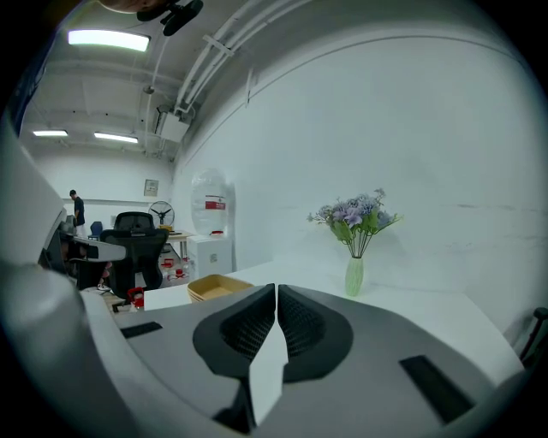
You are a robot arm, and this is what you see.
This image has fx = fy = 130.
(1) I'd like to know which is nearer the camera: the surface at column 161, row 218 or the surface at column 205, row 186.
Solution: the surface at column 205, row 186
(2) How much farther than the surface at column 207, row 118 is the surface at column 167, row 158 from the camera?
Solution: 190 centimetres
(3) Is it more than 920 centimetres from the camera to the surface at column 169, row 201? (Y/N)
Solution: N
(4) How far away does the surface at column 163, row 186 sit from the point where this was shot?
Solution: 374 centimetres
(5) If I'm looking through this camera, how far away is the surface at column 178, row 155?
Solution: 356 centimetres
